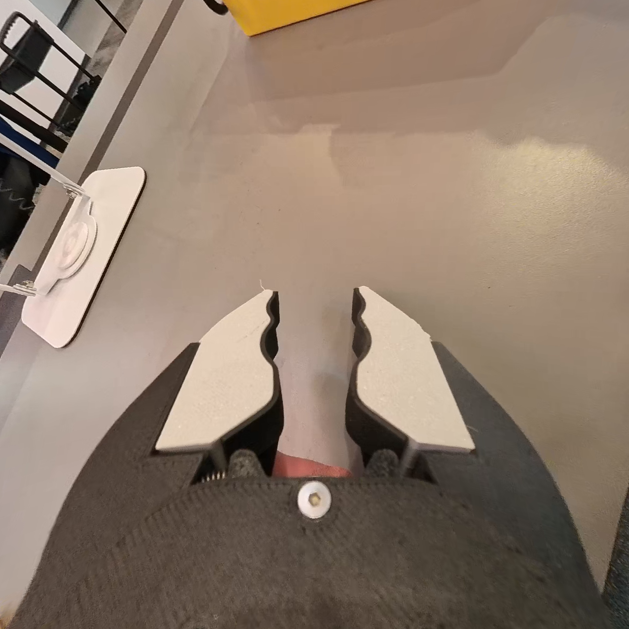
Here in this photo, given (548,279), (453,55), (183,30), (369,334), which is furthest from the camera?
(183,30)

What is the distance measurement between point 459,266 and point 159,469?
142mm

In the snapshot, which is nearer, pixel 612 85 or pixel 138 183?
pixel 612 85

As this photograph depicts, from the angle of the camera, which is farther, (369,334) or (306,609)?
(369,334)

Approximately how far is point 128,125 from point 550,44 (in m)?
0.476

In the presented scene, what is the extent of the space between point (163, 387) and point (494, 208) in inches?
6.39

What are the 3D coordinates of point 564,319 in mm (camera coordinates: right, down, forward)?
(103, 2, 110)

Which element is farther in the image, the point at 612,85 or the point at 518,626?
the point at 612,85

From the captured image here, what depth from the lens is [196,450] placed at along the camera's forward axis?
0.201ft

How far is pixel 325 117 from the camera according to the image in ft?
0.673

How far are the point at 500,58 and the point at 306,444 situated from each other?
9.58 inches

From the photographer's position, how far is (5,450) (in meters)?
0.290

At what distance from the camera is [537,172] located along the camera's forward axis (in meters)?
0.129

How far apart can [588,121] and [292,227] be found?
16.1 centimetres

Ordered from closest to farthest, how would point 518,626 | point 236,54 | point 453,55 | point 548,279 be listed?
point 518,626 < point 548,279 < point 453,55 < point 236,54

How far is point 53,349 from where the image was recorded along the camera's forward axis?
30.3cm

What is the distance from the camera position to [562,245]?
117 millimetres

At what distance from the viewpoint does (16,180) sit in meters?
1.187

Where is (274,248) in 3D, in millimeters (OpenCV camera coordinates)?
(-29, -48, 194)

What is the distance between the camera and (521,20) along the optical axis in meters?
0.153

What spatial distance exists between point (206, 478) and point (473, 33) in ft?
0.875

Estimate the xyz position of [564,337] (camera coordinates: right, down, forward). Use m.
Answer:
(0.101, 0.009, 0.108)

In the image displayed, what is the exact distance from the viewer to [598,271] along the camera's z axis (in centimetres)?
10.9
